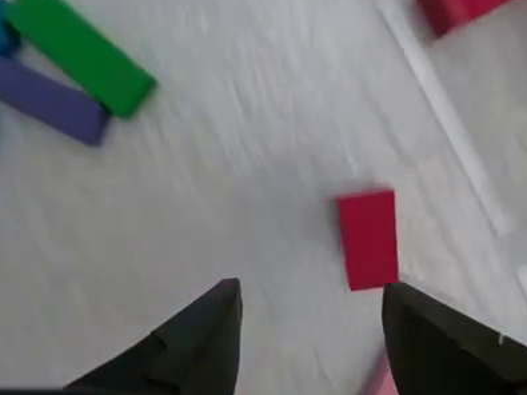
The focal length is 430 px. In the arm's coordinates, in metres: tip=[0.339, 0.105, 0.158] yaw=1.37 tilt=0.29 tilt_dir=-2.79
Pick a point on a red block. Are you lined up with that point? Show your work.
Red block: pixel (367, 238)
Where the gripper would land: (333, 227)
Offset right in the picture ≈ 0.019 m
Offset up in the picture ≈ -0.005 m
Picture right, in the arm's axes = (cos(yaw), sin(yaw)) = (cos(1.37), sin(1.37)) = (0.199, 0.980)
Picture up, in the arm's axes = (-sin(yaw), cos(yaw)) = (-0.980, 0.199)
Move = offset right × picture right + offset up × picture up = 0.019 × (0.199, 0.980) + (-0.005) × (-0.980, 0.199) = (0.009, 0.018) m
Target = tip + move = (0.339, 0.105) + (0.009, 0.018) = (0.348, 0.123) m
Length of the move = √(0.009² + 0.018²) = 0.02012 m
Lined up (within 0.02 m)? 0.02012 ≥ 0.02, so no
